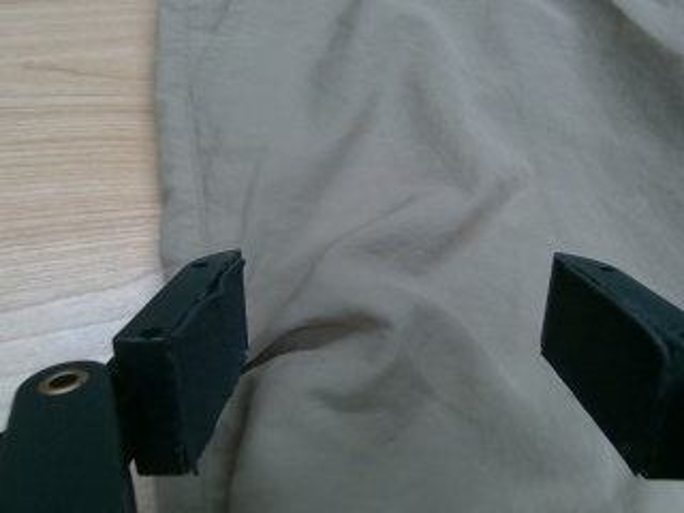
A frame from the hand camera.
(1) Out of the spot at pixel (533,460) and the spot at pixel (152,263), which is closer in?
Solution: spot at pixel (533,460)
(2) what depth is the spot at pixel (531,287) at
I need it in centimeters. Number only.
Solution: 15.3
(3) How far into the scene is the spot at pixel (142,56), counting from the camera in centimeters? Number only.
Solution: 17.8
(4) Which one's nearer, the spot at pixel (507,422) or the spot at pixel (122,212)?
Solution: spot at pixel (507,422)
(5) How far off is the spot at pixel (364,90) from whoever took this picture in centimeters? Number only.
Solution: 18.3
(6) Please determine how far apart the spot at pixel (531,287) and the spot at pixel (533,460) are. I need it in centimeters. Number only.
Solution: 6.2
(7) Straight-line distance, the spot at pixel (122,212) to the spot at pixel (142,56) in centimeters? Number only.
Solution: 7.3
